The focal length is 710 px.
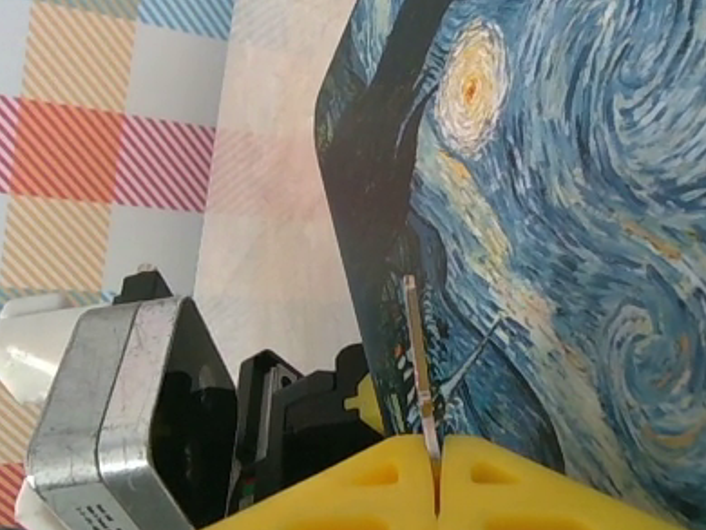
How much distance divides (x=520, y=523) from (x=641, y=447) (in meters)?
0.022

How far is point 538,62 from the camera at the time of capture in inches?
3.99

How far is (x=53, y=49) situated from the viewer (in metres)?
0.655

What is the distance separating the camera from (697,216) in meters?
0.075

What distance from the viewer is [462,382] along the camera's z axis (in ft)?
0.398

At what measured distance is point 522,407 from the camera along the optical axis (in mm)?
106

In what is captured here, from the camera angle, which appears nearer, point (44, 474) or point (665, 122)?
point (665, 122)

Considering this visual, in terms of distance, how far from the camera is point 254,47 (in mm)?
558

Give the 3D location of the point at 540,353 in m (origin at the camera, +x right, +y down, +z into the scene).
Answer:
(0.027, 0.013, 0.101)

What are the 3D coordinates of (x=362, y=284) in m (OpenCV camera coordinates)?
(0.003, 0.004, 0.164)

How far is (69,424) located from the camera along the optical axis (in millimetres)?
142

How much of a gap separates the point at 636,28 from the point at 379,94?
7.7cm

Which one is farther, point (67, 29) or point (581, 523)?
point (67, 29)

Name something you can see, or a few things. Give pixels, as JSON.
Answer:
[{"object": "key", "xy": [419, 351]}]

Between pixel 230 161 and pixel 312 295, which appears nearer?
pixel 312 295

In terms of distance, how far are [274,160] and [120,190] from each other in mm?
282

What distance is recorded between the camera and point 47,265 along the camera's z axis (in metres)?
0.700

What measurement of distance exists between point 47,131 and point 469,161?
0.636 m
